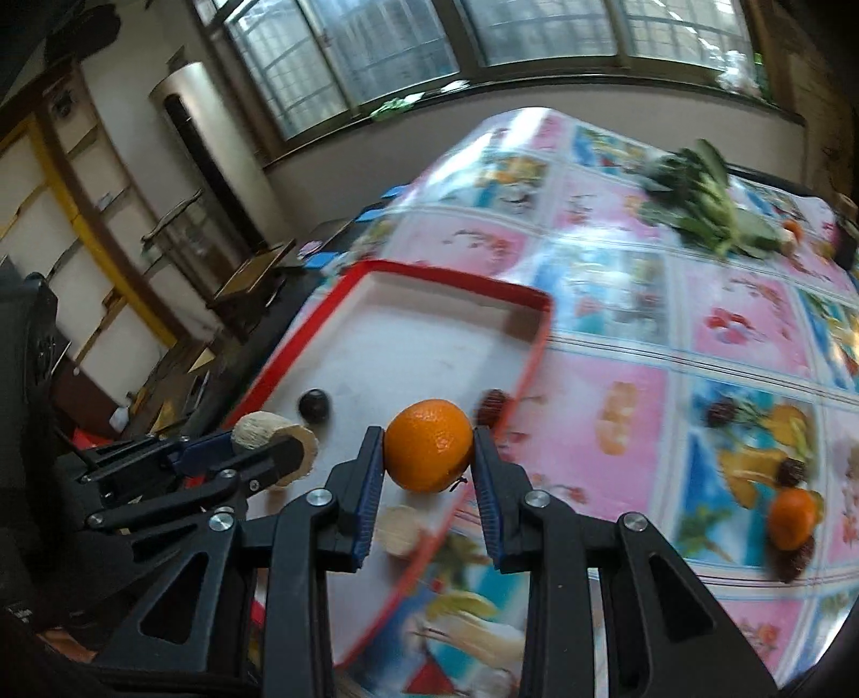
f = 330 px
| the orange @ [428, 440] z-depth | 10.6 centimetres |
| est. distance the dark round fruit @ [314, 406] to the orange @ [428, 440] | 16.1 centimetres |
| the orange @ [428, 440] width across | 3.1 centimetres |
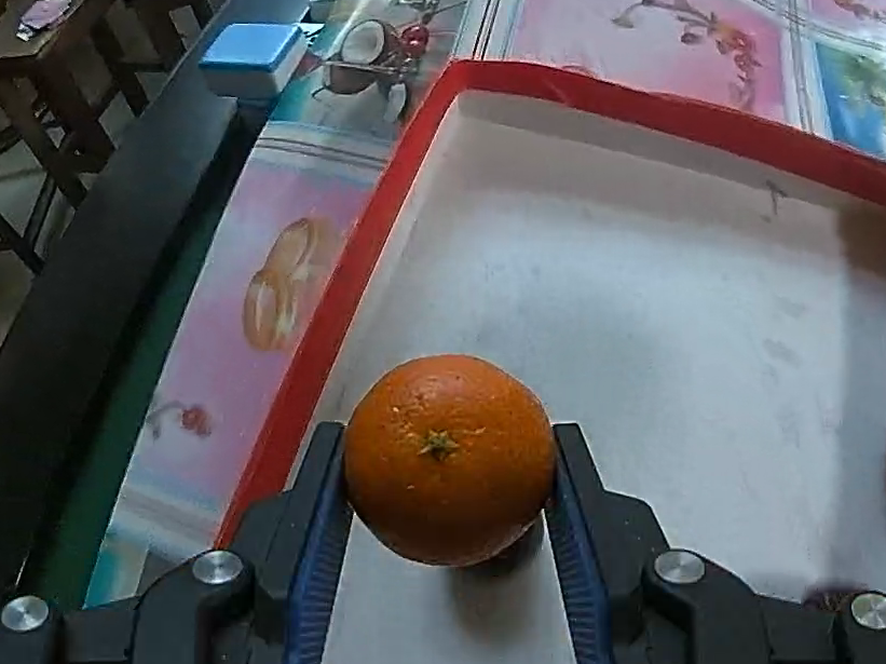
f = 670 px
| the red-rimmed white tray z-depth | 21.6 centimetres |
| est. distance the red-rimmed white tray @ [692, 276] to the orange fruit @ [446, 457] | 14.6 centimetres |
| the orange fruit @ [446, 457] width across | 3.4 centimetres |
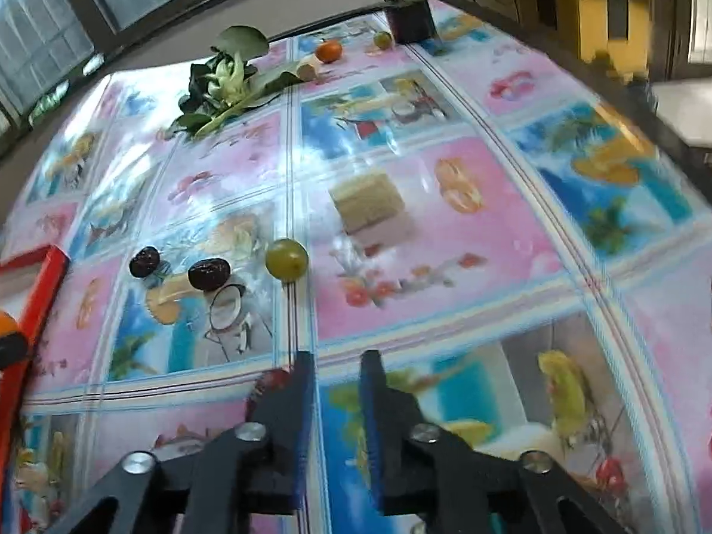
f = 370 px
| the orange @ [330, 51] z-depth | 39.6 centimetres |
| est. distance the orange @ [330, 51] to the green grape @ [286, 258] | 33.3 centimetres |
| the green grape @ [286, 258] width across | 2.4 centimetres |
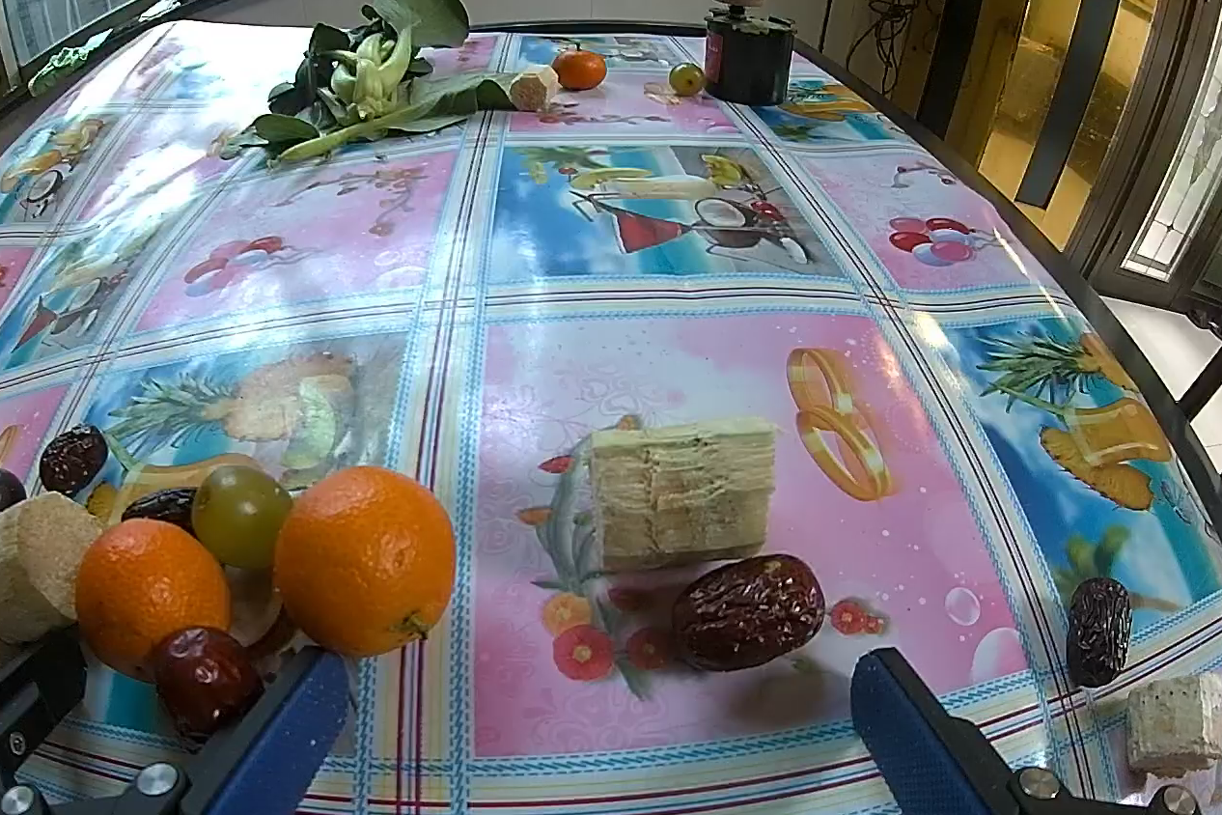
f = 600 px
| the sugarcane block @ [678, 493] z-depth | 10.8 centimetres |
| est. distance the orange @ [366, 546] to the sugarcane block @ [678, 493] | 5.6 centimetres |
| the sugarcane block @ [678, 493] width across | 3.4 centimetres |
